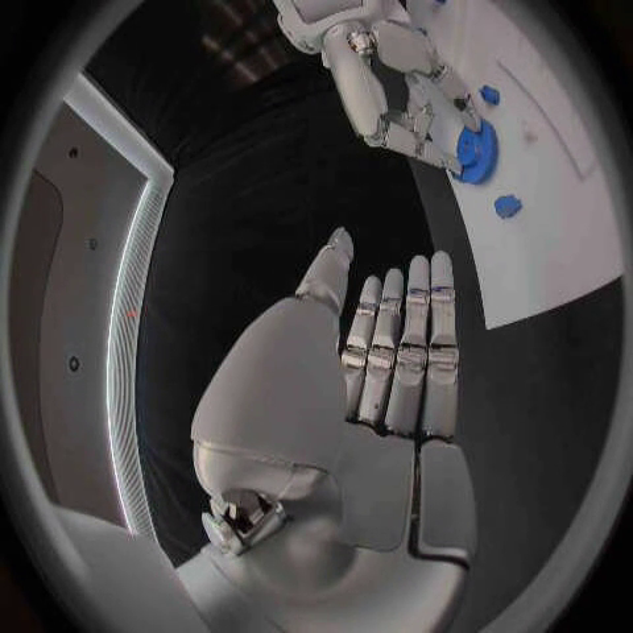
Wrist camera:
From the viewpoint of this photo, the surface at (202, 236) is 82.8 cm away.
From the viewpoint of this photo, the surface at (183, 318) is 71.4 cm away.
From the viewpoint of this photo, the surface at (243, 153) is 93.9 cm away.
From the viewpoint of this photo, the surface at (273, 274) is 68.6 cm away.
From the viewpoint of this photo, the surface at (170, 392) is 61.8 cm away.
